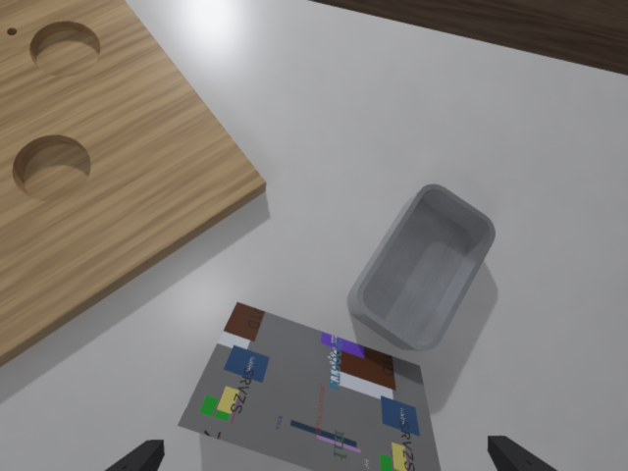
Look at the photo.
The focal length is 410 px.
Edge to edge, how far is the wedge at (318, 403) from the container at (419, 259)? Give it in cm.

0.5

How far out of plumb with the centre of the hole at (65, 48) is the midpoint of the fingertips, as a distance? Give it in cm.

23.8

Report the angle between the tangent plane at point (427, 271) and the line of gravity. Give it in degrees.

90

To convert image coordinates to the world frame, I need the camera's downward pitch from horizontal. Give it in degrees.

73

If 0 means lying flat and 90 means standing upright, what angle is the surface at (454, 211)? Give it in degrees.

90

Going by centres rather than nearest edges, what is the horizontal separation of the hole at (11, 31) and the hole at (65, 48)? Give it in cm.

3.2

